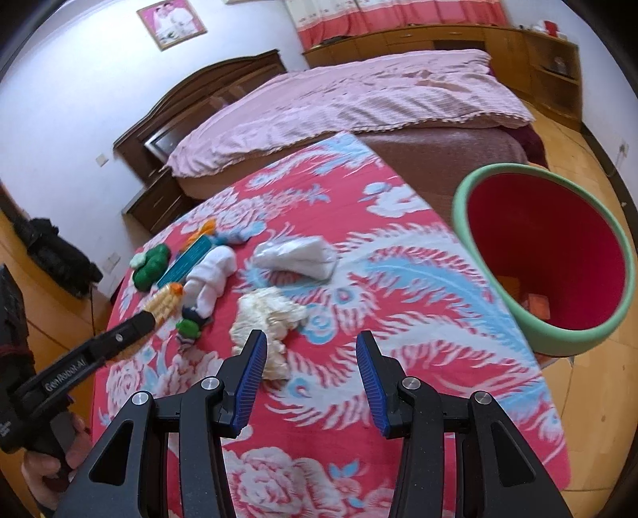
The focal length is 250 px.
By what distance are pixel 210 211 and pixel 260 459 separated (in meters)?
0.404

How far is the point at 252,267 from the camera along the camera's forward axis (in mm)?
266

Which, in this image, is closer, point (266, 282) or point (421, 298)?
point (421, 298)

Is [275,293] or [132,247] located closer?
[275,293]

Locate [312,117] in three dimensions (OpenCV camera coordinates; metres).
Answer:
(-0.004, -0.542, 0.736)

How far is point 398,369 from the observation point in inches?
3.40

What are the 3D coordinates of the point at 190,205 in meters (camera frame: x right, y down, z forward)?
(-0.906, -0.496, 1.612)

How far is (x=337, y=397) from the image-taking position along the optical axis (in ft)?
0.488

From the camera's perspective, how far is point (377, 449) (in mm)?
117

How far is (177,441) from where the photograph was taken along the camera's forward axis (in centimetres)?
16.6

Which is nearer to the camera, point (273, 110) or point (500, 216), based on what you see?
point (500, 216)

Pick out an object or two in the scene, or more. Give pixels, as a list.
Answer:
- bin [546, 255]

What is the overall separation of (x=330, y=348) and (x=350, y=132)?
66.3cm

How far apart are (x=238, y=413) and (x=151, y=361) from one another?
0.849ft

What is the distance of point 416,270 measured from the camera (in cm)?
18.2

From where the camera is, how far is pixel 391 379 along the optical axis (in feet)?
0.265

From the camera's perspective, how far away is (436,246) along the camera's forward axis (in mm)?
187

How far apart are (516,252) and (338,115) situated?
642 mm
